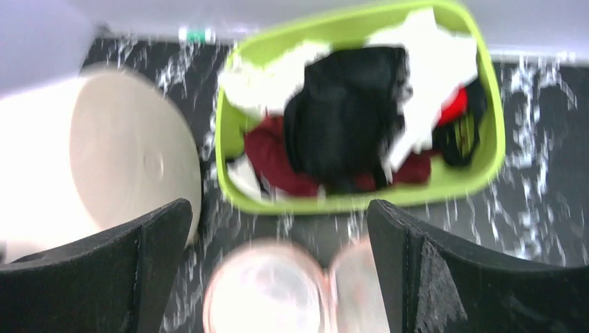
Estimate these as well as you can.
Prompt: Is the bra located at (344, 118) left or right of the gripper, and by how much? No need to be exact.
Response: Right 73mm.

Prompt: Where does the tray located at (490, 88) sit, left or right, with respect to the gripper?
Response: Right.

Prompt: Estimate the distance between the camera and the bra located at (344, 118). No need to be exact.
Response: 376mm.

Prompt: Forward distance along the gripper's pointing direction, fingertips to the tray located at (490, 88)? No need to be exact.
Response: 208mm.

